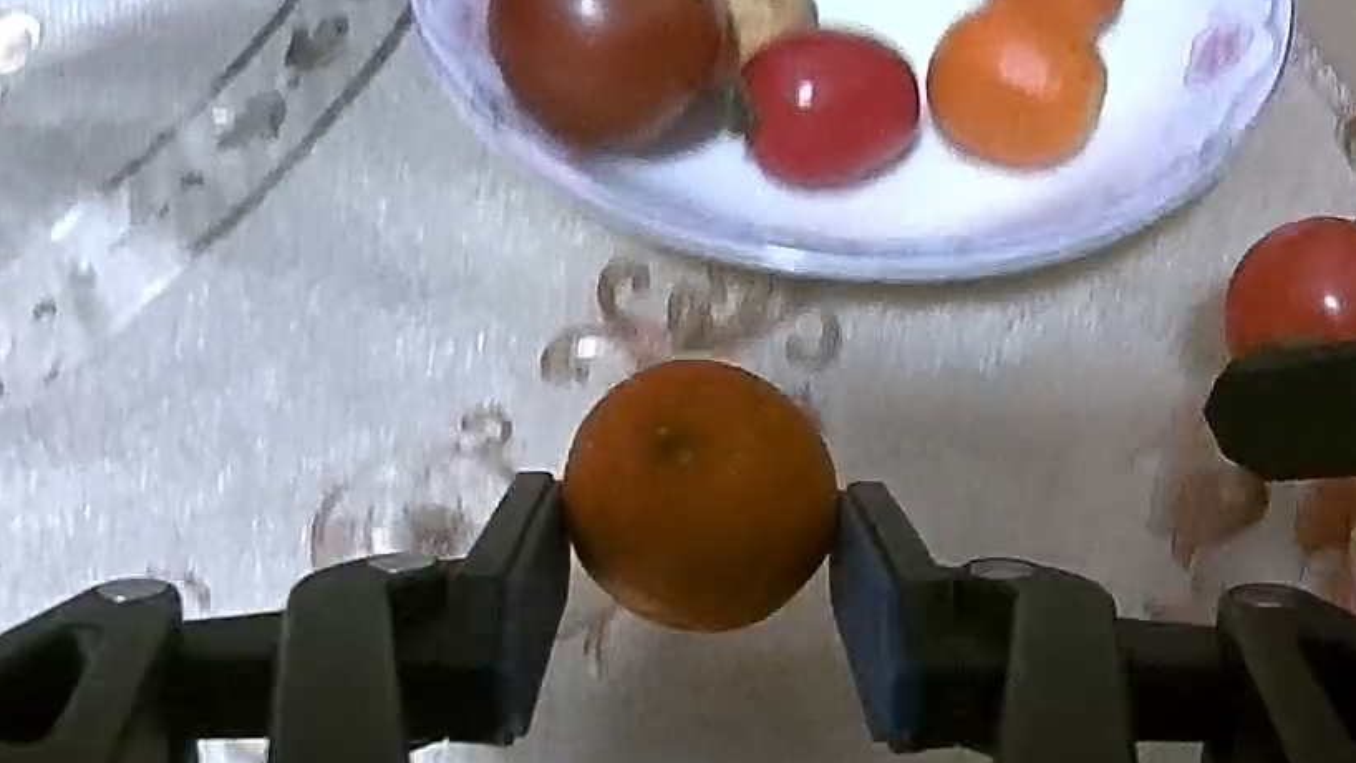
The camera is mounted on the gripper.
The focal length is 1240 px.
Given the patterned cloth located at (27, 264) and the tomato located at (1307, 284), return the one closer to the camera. The tomato.
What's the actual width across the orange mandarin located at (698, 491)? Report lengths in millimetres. Around 34 mm.
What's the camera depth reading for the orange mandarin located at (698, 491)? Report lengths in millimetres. Around 141 mm.
